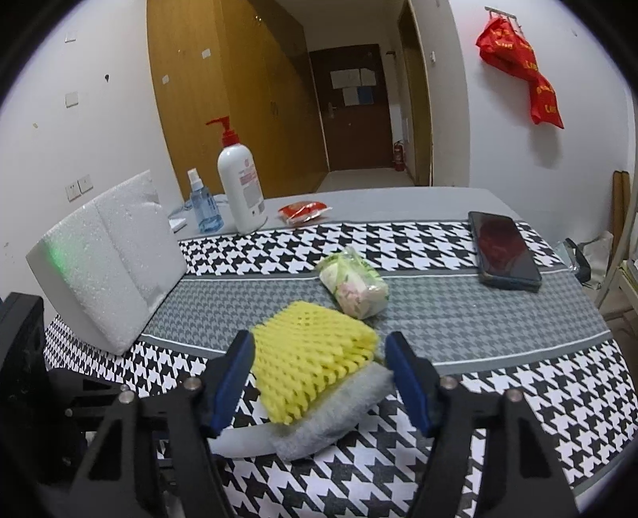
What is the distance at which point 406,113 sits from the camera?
242.4 cm

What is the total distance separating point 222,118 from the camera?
30.2cm

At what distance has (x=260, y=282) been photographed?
27.6 cm

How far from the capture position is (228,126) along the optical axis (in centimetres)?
31.5

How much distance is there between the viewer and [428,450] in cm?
10.6

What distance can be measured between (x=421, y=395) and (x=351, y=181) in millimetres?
3336

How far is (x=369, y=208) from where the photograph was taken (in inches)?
15.45

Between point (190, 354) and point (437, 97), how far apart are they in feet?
6.24

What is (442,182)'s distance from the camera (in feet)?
5.04

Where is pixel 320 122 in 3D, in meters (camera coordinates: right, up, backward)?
(0.018, 2.285, -3.248)

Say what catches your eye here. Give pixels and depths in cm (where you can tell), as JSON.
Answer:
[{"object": "pump bottle", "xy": [243, 187], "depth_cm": 35.3}, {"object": "houndstooth cloth", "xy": [518, 379]}, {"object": "white styrofoam block", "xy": [108, 259]}, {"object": "phone", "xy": [505, 251], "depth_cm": 22.3}, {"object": "yellow foam net", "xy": [315, 367]}]

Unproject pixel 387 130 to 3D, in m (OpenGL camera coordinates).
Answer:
(1.020, 2.120, -3.142)

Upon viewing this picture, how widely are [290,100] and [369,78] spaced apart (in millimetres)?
1600

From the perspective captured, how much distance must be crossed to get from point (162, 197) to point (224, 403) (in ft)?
5.67

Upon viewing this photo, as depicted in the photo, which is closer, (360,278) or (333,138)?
(360,278)

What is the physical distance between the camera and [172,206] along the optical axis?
145.3cm

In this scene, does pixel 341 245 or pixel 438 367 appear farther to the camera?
pixel 341 245
